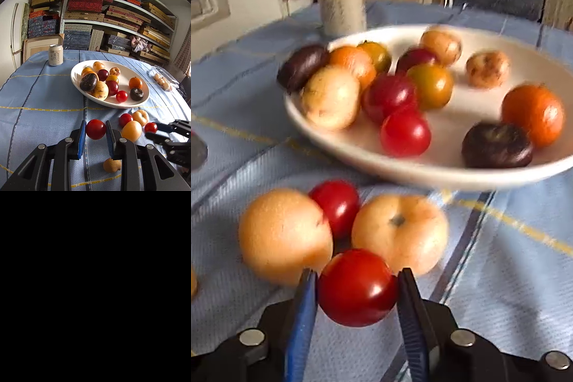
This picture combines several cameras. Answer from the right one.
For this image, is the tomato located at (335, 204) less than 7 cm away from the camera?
No.
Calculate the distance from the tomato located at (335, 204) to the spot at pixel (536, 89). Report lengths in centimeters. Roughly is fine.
15 cm
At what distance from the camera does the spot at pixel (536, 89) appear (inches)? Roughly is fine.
Depth: 7 in.
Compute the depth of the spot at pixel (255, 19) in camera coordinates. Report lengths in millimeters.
Close to 1208 mm.
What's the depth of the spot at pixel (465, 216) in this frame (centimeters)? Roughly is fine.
18 cm or so.
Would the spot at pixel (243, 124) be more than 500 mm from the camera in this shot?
No.
